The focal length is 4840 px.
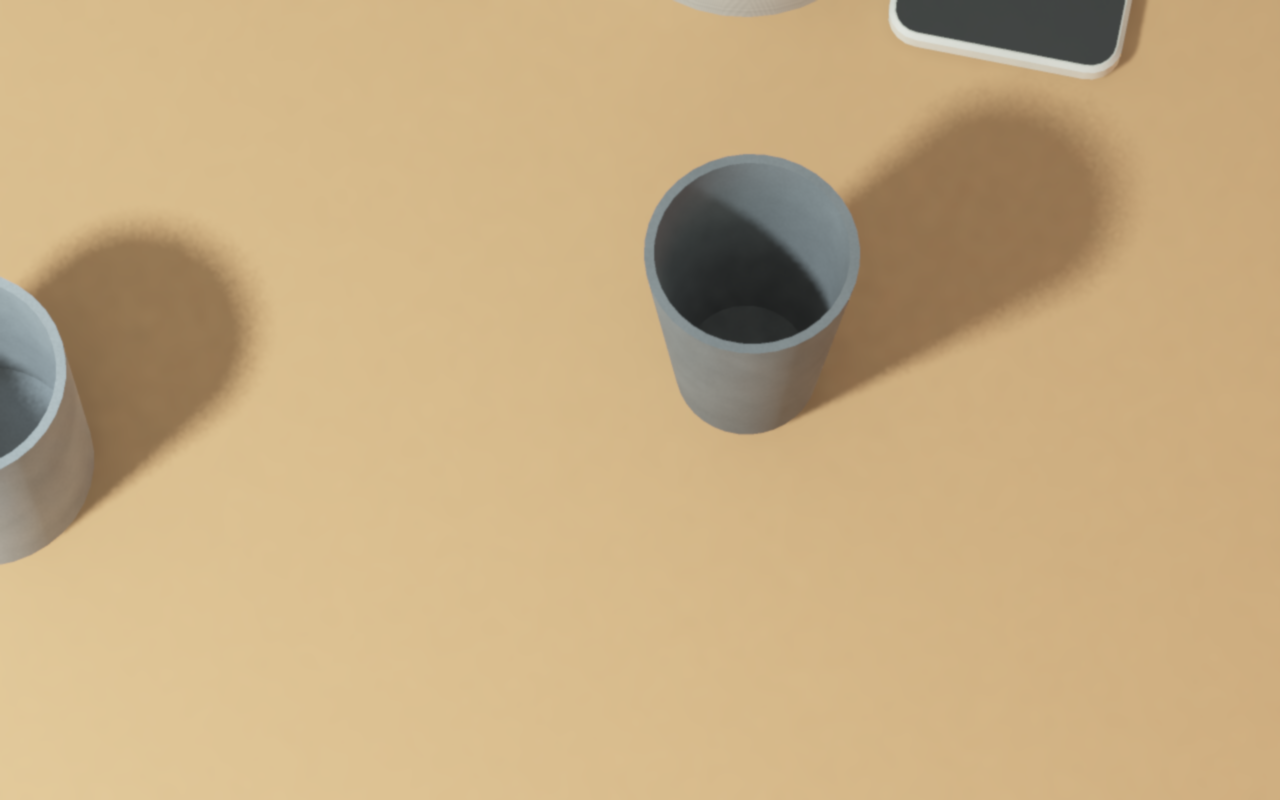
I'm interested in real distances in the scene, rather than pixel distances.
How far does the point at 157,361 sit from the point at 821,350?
0.728ft

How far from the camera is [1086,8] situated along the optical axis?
5.210ft

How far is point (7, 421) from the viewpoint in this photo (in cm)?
154.2

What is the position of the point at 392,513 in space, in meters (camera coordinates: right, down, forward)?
(-0.078, 0.036, 1.535)

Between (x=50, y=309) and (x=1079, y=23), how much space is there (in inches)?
13.69

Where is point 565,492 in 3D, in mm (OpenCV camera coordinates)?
(-24, 29, 1537)

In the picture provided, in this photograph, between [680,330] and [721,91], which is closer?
[680,330]

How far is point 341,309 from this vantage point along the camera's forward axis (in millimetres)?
1560

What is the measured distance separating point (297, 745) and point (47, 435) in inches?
5.05

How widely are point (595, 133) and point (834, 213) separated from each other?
13.6 cm

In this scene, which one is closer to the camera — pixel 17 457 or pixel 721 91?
pixel 17 457

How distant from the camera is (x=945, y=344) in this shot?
1555 mm

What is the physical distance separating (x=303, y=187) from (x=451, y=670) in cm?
17.2

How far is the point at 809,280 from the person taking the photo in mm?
1520

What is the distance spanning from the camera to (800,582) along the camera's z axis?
152.6 centimetres

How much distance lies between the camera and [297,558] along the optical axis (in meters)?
1.529

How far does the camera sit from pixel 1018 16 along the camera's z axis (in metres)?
1.587

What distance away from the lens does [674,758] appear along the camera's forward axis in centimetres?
150.6

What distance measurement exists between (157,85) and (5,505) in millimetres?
175

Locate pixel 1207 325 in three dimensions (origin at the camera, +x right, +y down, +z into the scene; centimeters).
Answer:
(18.2, -2.4, 155.7)
